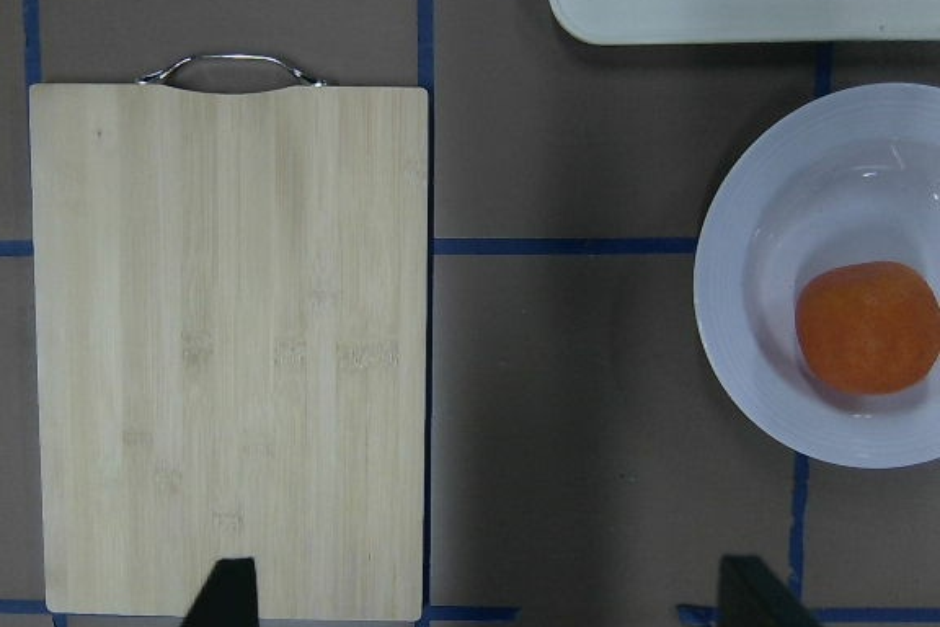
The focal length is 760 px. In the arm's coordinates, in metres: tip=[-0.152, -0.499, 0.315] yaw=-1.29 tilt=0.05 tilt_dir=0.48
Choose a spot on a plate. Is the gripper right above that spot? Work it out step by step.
Plate: pixel (836, 188)
Spot straight below the gripper: (451, 364)
Offset right in the image: about 0.232 m
Offset up in the image: about 0.104 m
Image right, in the arm's axes = (cos(yaw), sin(yaw)) = (cos(-1.29), sin(-1.29)) = (0.277, -0.961)
Image up, in the arm's axes = (-sin(yaw), cos(yaw)) = (0.961, 0.277)
Move = offset right * image right + offset up * image up = 0.232 * (0.277, -0.961) + 0.104 * (0.961, 0.277) = (0.164, -0.194) m
Goal = tip + move = (-0.152, -0.499) + (0.164, -0.194) = (0.012, -0.693) m
Length of the move = sqrt(0.164^2 + (-0.194)^2) = 0.254 m
Lined up (within 0.02 m)? 0.254 >= 0.02, so no
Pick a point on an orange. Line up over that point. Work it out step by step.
Orange: pixel (865, 317)
Spot straight below the gripper: (451, 364)
Offset right in the image: about 0.223 m
Offset up in the image: about 0.030 m
Image right, in the arm's axes = (cos(yaw), sin(yaw)) = (cos(-1.29), sin(-1.29)) = (0.277, -0.961)
Image up, in the arm's axes = (-sin(yaw), cos(yaw)) = (0.961, 0.277)
Move = offset right * image right + offset up * image up = 0.223 * (0.277, -0.961) + 0.030 * (0.961, 0.277) = (0.091, -0.206) m
Goal = tip + move = (-0.152, -0.499) + (0.091, -0.206) = (-0.061, -0.705) m
Length of the move = sqrt(0.091^2 + (-0.206)^2) = 0.225 m
Lined up before the move (within 0.02 m)? 0.225 >= 0.02, so no
